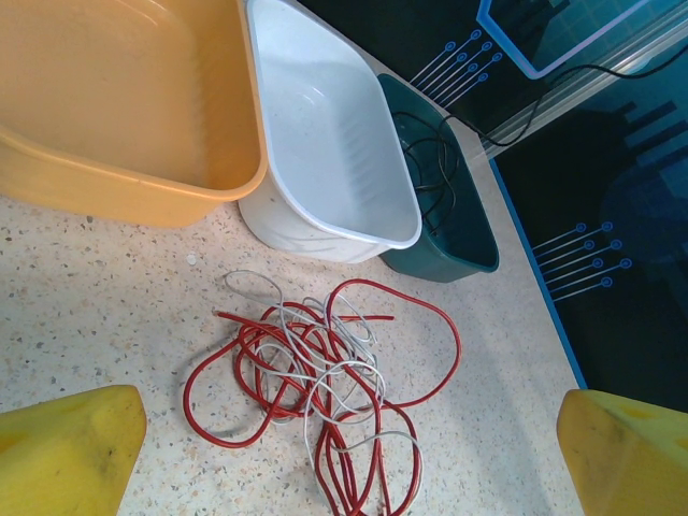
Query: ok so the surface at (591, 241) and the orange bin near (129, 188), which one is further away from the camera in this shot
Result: I'd go with the surface at (591, 241).
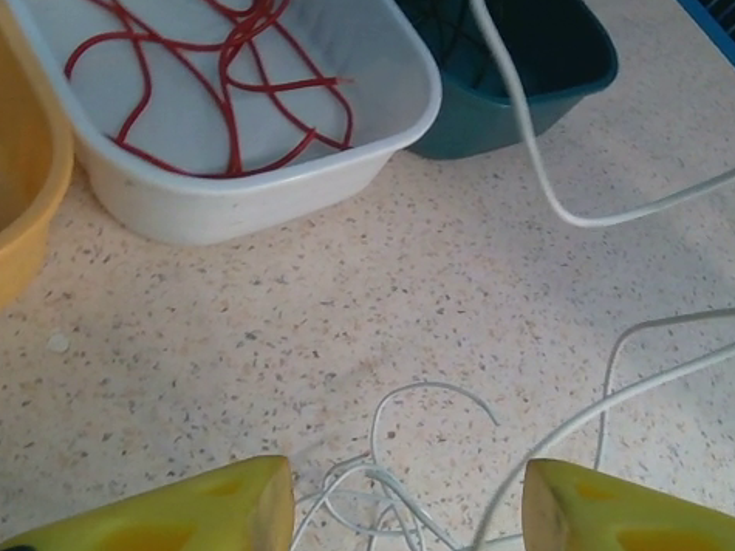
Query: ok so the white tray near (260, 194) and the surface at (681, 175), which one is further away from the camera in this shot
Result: I'd go with the surface at (681, 175).
